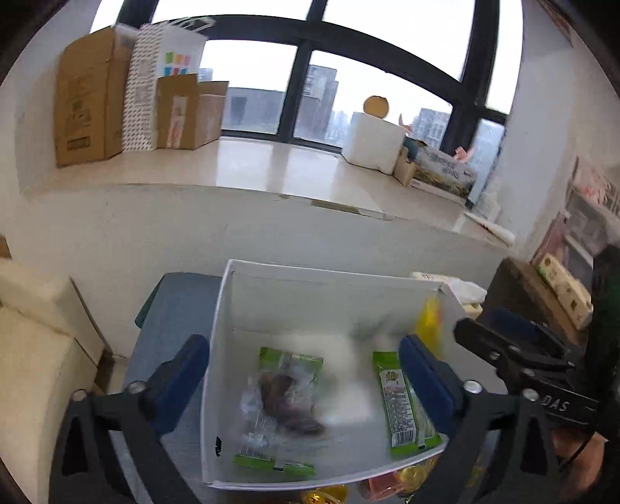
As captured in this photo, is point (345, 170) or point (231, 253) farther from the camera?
point (345, 170)

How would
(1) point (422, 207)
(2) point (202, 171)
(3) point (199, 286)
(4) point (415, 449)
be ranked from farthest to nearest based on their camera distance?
(1) point (422, 207)
(2) point (202, 171)
(3) point (199, 286)
(4) point (415, 449)

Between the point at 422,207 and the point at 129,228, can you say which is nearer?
the point at 129,228

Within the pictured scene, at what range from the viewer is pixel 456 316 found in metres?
0.266

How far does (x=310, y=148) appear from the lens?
2.654 feet

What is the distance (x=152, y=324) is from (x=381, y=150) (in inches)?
30.32

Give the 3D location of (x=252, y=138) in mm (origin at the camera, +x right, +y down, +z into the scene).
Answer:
(-195, -475, 764)

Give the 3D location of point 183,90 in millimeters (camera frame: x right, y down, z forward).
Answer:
(-309, -449, 418)

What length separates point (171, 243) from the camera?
1.312ft

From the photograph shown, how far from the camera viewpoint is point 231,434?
0.640 feet

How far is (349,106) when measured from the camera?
76.1 cm

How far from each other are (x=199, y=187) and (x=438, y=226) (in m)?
0.480

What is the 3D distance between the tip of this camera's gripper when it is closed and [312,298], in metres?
0.149

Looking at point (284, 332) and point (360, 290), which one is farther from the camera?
point (284, 332)

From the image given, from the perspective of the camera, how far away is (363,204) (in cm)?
42.8

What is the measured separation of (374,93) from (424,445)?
105.1 cm

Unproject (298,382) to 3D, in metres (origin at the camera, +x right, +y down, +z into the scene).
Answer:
(-0.009, 0.129, 0.249)

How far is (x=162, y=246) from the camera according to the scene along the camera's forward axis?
0.401m

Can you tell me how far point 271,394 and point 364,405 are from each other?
0.382ft

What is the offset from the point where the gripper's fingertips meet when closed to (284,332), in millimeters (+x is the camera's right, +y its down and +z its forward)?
(-29, 51, 181)

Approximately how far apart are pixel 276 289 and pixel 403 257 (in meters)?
0.329

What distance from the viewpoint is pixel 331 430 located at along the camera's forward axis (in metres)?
0.219

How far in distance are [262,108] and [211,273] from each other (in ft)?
2.209

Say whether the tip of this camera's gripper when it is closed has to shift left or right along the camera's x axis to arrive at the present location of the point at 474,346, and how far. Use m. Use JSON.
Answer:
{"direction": "right", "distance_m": 0.111}

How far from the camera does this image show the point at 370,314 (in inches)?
12.16

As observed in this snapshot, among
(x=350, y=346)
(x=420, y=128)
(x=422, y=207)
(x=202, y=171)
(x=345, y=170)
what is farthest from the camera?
(x=420, y=128)

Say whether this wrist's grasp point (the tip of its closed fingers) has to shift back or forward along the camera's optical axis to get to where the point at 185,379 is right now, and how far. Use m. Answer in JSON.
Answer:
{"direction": "back", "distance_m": 0.051}
